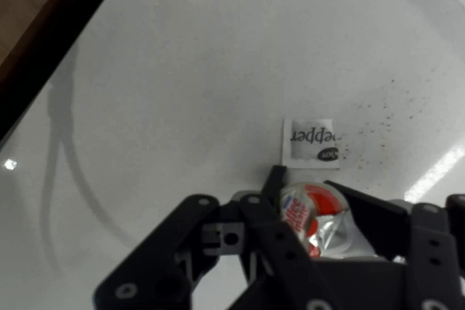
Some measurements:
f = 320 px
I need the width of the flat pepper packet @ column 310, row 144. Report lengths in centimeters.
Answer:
Roughly 2.8 centimeters.
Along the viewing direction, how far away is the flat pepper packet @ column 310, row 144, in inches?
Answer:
That's 6.6 inches.
